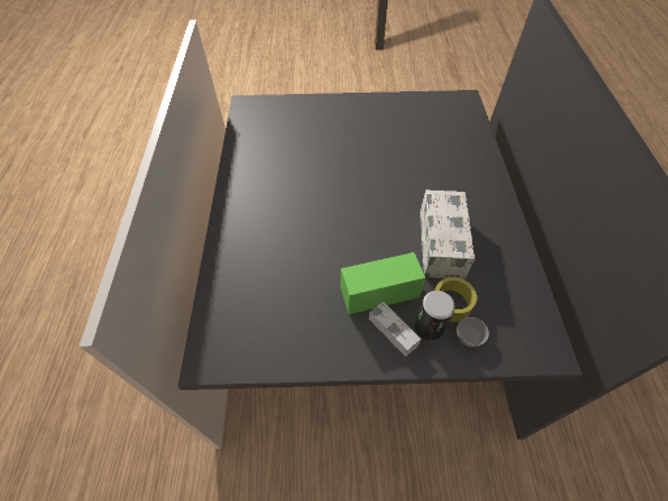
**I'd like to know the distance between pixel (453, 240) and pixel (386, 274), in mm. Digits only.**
190

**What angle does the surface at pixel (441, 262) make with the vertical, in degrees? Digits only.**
2

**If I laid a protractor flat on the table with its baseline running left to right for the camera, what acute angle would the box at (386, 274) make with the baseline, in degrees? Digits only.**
15

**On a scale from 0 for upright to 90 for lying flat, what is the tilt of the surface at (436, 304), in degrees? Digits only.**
90

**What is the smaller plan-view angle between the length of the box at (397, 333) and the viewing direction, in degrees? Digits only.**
39

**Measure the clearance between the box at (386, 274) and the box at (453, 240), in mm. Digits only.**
32

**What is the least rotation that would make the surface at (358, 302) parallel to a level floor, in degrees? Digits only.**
90

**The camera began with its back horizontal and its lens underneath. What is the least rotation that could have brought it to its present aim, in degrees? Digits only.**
35

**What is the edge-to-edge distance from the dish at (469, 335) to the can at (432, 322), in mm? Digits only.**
25

